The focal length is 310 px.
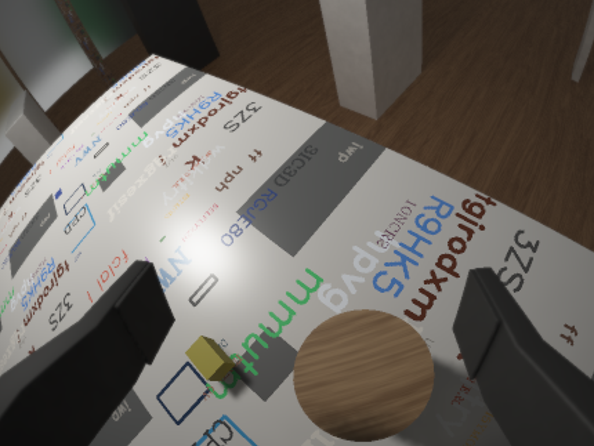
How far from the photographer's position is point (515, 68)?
1316 millimetres

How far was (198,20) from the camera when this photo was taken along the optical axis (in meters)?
1.805

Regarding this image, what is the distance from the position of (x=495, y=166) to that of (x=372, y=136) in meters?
0.565

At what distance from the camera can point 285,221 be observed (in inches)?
9.80

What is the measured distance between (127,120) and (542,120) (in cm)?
164.2

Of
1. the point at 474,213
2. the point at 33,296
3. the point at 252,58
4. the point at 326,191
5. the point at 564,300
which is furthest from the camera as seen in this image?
the point at 252,58

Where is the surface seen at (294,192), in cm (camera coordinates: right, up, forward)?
(-0.2, 2.6, 26.1)

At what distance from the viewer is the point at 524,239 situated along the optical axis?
0.185 metres

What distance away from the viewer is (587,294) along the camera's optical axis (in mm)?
148

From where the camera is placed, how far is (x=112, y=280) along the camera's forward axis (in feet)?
0.875

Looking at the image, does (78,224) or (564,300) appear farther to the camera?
(78,224)

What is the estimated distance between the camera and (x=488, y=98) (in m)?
1.258

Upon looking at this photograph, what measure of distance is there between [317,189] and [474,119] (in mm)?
1335

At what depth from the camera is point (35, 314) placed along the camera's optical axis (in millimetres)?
275

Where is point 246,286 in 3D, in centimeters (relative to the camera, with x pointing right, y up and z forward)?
(-3.8, -4.8, 23.0)

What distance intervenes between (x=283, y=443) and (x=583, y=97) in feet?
6.642

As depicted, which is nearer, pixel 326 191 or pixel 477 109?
pixel 326 191

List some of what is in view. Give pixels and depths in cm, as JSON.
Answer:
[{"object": "cylinder", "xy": [363, 376], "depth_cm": 10.8}, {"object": "block", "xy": [210, 359], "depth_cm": 19.1}]
